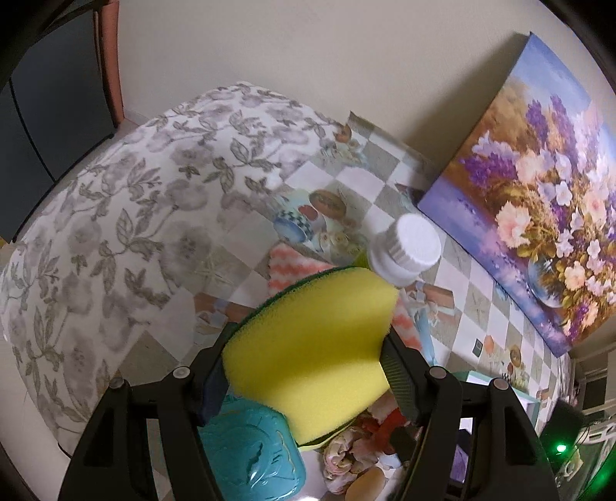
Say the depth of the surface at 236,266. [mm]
About 242 millimetres

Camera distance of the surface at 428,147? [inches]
About 14 inches

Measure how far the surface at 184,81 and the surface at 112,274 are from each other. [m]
About 0.69 metres

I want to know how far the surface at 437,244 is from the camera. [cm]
About 18 centimetres

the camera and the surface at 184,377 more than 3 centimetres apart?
Yes

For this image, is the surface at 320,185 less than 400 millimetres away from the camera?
Yes

